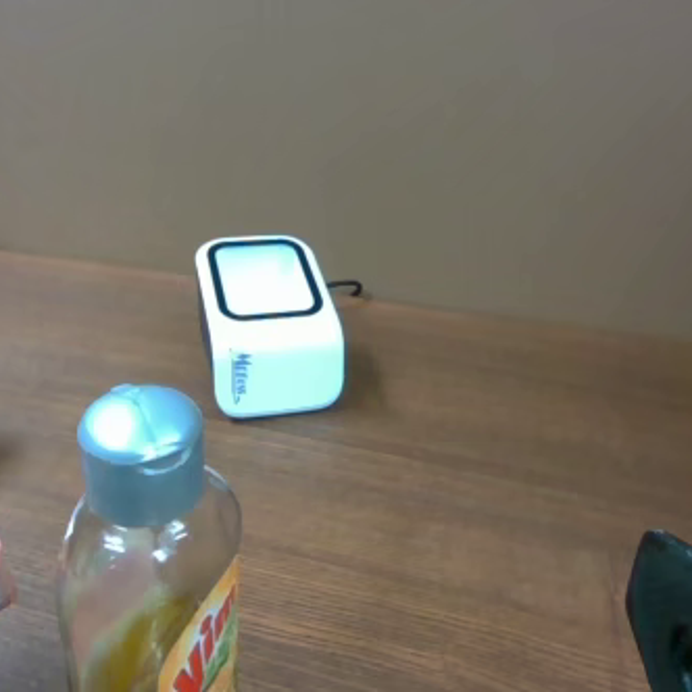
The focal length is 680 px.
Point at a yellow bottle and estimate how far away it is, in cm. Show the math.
Pixel: (146, 588)
Edges: (65, 538), (238, 538)
Size in the image = 238 - 65 = 173 px
Actual size ≈ 4.7 cm
Distance from the camera = focal length * actual size / size in the image = 680 * 4.7 / 173 = 18.5 cm
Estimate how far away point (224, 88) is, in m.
0.595
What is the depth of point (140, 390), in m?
0.174
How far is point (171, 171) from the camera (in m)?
0.642
